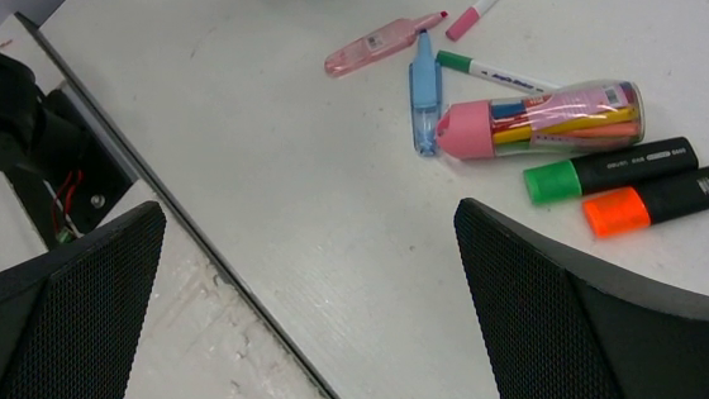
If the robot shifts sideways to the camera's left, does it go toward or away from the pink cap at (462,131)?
Away from
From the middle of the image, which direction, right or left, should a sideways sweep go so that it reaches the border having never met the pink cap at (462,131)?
Left
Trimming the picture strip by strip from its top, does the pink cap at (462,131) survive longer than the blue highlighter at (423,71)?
Yes
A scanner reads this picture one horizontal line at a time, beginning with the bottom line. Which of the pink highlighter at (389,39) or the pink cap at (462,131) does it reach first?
The pink cap
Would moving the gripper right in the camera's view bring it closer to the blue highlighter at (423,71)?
Yes
